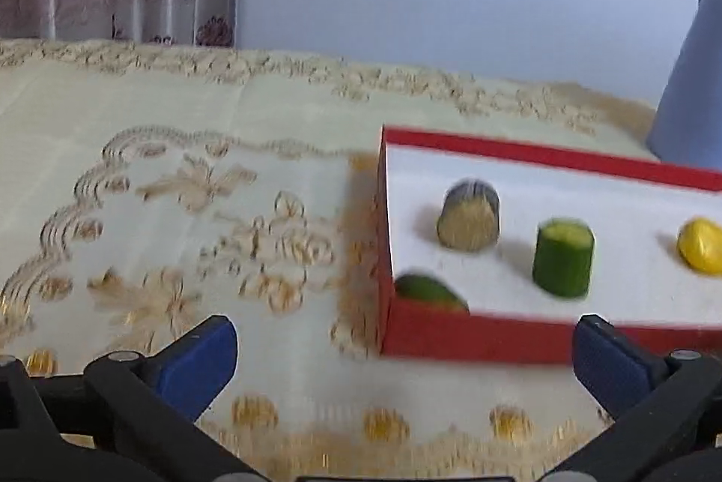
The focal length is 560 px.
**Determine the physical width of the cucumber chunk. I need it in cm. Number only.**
3.2

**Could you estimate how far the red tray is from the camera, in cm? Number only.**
30.9

